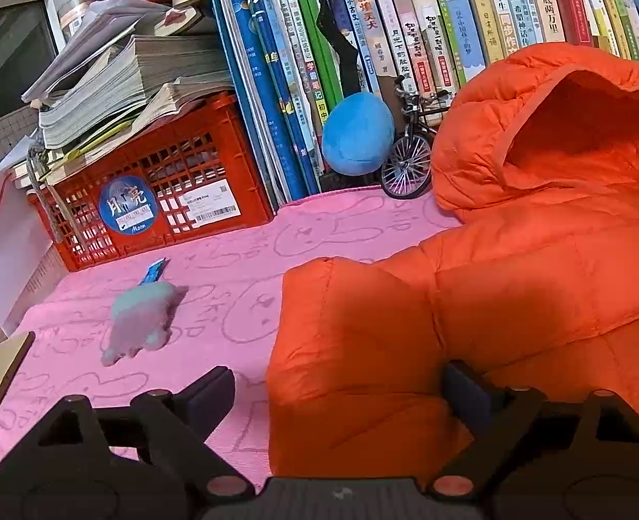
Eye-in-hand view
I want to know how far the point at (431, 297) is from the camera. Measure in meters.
The depth is 0.148 m.

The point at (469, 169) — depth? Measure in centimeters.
Depth: 22.2 cm.

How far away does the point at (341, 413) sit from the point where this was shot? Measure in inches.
Maybe 4.4 in.

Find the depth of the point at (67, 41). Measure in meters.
0.314 m.

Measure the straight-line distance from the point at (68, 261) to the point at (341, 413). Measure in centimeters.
55.0 cm or so.

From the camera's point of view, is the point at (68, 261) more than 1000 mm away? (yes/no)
No

